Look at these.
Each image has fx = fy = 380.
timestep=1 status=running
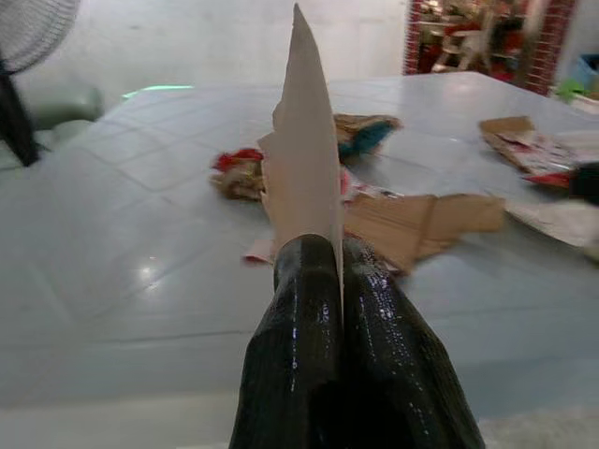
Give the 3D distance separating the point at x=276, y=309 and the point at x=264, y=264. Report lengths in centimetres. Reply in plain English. distance from the point at x=276, y=309 to the point at x=264, y=264 is roughly 18.6 cm
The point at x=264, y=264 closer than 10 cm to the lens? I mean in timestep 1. no
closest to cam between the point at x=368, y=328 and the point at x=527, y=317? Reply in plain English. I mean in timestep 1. Depth-wise, of the point at x=368, y=328 and the point at x=527, y=317, the nearer is the point at x=368, y=328.
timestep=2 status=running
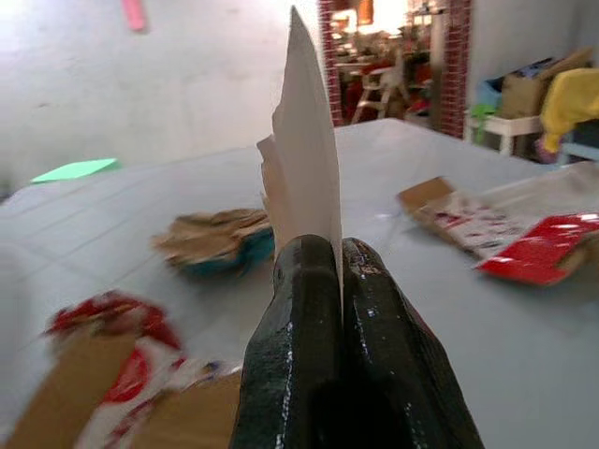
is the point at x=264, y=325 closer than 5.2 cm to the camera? no
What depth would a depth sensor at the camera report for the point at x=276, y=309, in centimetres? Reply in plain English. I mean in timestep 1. The distance from the camera to the point at x=276, y=309 is 6.7 cm.
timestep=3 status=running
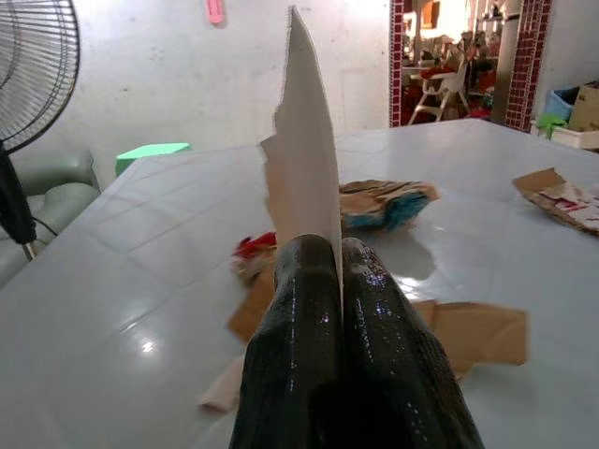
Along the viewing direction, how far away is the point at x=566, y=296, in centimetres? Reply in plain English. The range from the camera to the point at x=566, y=296 is 27.0 cm.
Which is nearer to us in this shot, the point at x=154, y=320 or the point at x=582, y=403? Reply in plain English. Between the point at x=154, y=320 and the point at x=582, y=403, the one more in the foreground is the point at x=582, y=403.
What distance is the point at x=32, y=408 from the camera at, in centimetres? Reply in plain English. The camera's distance to the point at x=32, y=408 comes out to 21.8 cm.
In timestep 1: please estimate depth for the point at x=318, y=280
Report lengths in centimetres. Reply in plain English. The point at x=318, y=280 lies at roughly 7.1 cm from the camera.
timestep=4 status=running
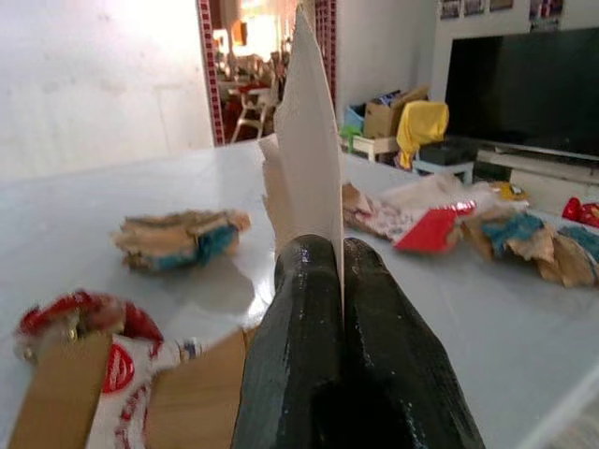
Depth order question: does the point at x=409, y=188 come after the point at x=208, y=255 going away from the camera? yes
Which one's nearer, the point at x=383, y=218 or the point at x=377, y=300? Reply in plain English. Of the two, the point at x=383, y=218 and the point at x=377, y=300, the one nearest the camera is the point at x=377, y=300.
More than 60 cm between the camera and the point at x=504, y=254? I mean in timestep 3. no
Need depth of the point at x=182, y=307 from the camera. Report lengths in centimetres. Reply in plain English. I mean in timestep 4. In camera coordinates, the point at x=182, y=307 has a depth of 31.9 cm.
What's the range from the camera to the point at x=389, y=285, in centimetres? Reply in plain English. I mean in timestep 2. From where the picture was taken, the point at x=389, y=285 is about 7.2 cm away.
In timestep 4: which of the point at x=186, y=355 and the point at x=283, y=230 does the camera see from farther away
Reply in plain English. Between the point at x=186, y=355 and the point at x=283, y=230, the greater distance from the camera belongs to the point at x=186, y=355.
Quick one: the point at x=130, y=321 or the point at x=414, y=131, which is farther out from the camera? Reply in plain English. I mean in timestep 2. In terms of distance to the camera, between the point at x=414, y=131 and the point at x=130, y=321 the larger belongs to the point at x=414, y=131.
